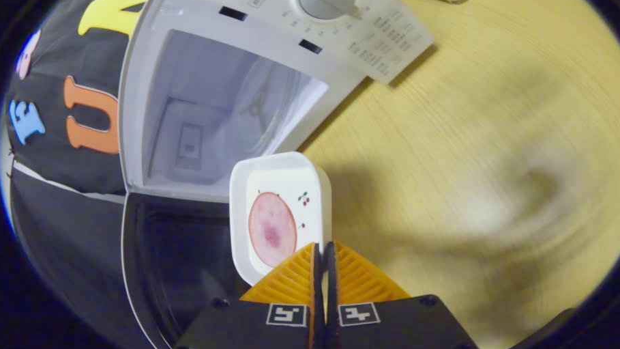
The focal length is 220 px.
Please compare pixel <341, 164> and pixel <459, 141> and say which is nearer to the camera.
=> Pixel <459, 141>, it seems.
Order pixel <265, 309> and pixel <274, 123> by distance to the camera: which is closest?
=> The nearer one is pixel <265, 309>.
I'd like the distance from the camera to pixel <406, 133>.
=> 19.2 centimetres.
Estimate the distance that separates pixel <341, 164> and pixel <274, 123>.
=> 11.9 centimetres
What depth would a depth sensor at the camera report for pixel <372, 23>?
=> Pixel <372, 23> sits about 12.3 centimetres away.
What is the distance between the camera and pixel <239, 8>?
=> It's 9.3 centimetres away.
